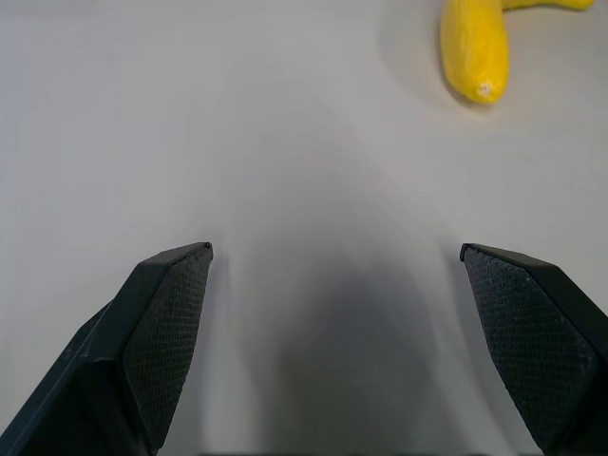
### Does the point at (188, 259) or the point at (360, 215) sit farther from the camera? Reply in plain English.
Between the point at (188, 259) and the point at (360, 215), the more distant from the lens is the point at (360, 215).

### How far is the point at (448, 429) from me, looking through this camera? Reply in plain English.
The distance from the camera to the point at (448, 429) is 3.5 in.

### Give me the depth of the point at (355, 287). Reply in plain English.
Seen from the camera, the point at (355, 287) lies at a depth of 4.2 in.

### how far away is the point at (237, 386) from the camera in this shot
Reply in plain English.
In this image, the depth of the point at (237, 386) is roughly 3.7 in.

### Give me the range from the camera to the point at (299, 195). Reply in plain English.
The point at (299, 195) appears at a camera distance of 4.9 in.

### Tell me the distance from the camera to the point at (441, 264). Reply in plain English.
The picture puts the point at (441, 264) at a depth of 4.3 in.

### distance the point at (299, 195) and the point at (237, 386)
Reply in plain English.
Measured point to point, the point at (299, 195) and the point at (237, 386) are 2.4 in apart.

